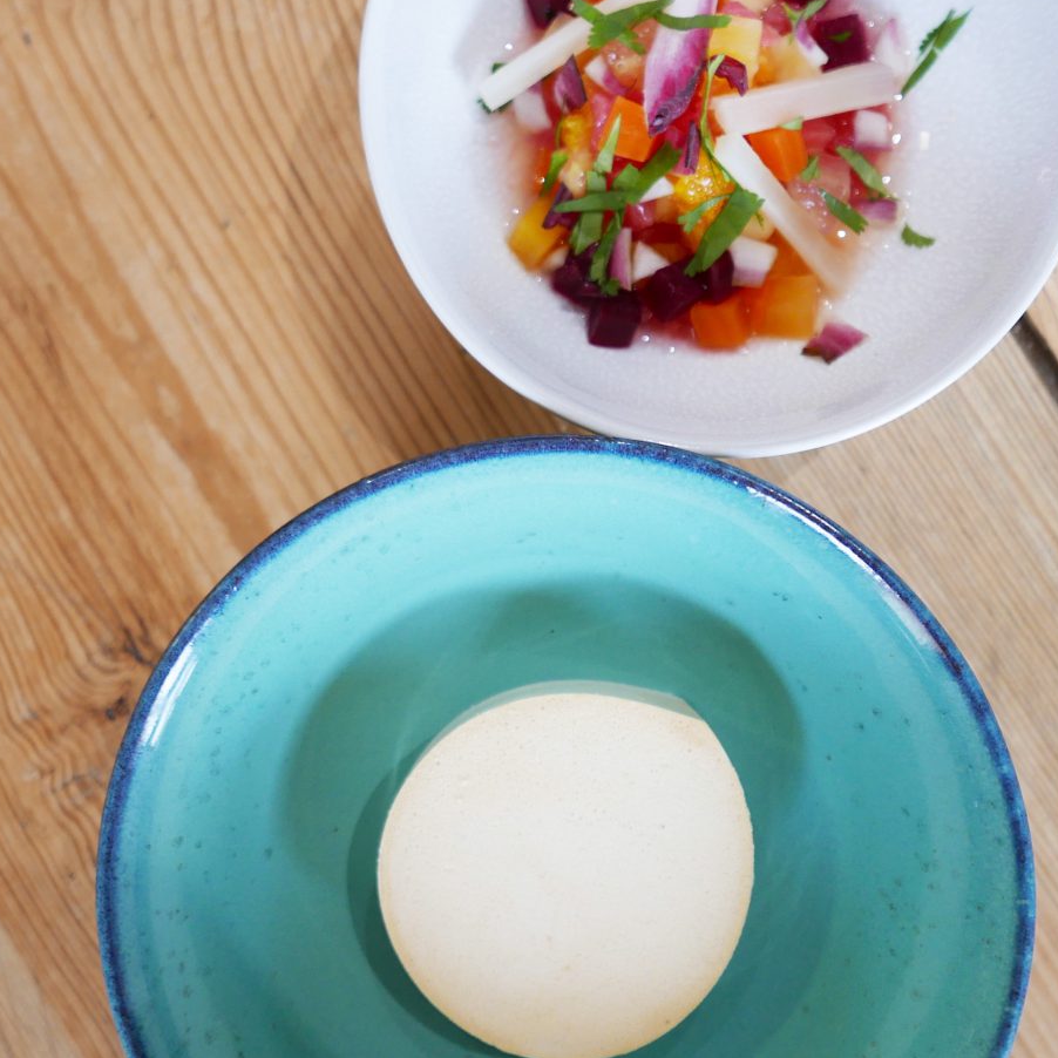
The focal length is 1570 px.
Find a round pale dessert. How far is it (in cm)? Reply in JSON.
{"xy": [568, 869], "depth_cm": 35.5}
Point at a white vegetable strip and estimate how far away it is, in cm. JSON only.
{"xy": [808, 97], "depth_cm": 37.7}
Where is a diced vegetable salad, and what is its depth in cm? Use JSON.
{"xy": [707, 137], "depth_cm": 37.5}
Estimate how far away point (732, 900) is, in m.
0.353
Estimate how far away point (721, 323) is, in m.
0.372
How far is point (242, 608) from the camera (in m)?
0.311
